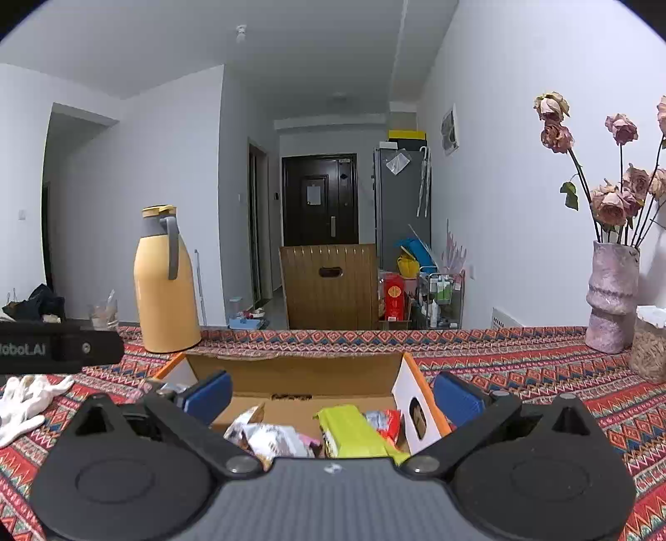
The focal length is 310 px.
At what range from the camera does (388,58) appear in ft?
7.60

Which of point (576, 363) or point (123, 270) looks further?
point (123, 270)

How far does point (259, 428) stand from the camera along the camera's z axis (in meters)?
0.27

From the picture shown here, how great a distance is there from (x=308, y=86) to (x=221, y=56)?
4.004 feet

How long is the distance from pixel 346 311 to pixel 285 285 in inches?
10.21

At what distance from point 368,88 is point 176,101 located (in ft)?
7.21

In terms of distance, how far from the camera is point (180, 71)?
2.19 metres

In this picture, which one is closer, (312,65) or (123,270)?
(312,65)

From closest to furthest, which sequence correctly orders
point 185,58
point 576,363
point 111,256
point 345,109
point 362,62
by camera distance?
point 576,363, point 185,58, point 362,62, point 111,256, point 345,109

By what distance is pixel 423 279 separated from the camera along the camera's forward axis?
214.7 cm

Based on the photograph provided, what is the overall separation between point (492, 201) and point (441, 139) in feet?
3.86

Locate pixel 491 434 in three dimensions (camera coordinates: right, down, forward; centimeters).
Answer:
(3.9, 3.4, 6.5)

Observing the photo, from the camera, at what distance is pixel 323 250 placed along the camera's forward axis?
124.1cm

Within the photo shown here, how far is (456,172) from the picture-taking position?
1983 mm

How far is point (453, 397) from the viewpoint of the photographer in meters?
0.11

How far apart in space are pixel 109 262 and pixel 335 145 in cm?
364.9

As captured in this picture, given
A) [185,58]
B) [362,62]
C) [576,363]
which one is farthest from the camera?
[362,62]

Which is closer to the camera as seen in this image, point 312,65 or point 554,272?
point 554,272

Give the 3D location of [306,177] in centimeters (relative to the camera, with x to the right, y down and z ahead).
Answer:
(-43.8, -194.1, 464.6)

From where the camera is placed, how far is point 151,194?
2.60 metres

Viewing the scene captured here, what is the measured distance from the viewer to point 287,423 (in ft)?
1.22

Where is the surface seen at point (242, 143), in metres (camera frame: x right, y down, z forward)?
(-1.026, -1.744, 3.035)

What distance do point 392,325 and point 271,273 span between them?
2766 mm
